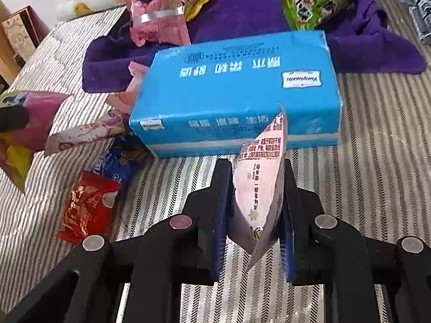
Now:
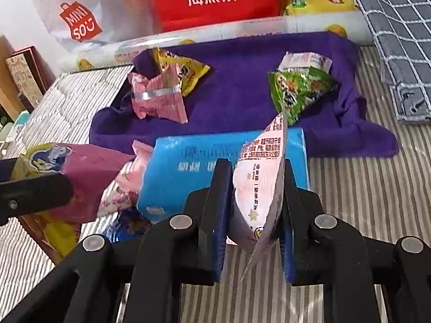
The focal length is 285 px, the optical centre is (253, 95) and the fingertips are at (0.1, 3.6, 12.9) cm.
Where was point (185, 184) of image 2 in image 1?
[188, 90]
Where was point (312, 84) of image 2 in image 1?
out of view
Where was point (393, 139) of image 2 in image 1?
[419, 56]
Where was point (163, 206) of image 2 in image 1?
[161, 119]
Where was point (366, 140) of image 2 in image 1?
[390, 55]
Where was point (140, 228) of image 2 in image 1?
[134, 159]
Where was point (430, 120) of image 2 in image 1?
out of view
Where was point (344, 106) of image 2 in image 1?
[365, 17]
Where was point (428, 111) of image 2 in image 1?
out of view
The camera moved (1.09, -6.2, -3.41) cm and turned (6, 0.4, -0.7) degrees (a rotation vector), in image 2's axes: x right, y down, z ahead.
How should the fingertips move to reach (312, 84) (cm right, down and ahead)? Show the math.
Match in image 1: out of view, so can't triangulate
Depth ≈ 31.8 cm
Right of the camera = (x - centre x) * depth / focal length = (312 - 253) * 31.8 / 285 = 6.6 cm
Down from the camera = (y - centre y) * depth / focal length = (84 - 95) * 31.8 / 285 = -1.2 cm
Offset = (right, down, depth) - fingertips = (6.6, -1.2, 31.8) - (0.1, 3.6, 12.9) = (6.5, -4.8, 18.9) cm
Would the fingertips close on that exact spot? no
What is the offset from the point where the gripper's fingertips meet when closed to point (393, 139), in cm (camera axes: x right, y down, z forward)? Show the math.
Match in image 1: (419, 56)
Lens distortion: too large to triangulate
Depth ≈ 29.4 cm
Right of the camera ≈ 15.9 cm
Down from the camera ≈ 5.0 cm
Offset = (right, down, depth) - fingertips = (15.9, 5.0, 29.4) - (0.1, 3.6, 12.9) = (15.8, 1.4, 16.5) cm
Would the fingertips close on that exact spot? no
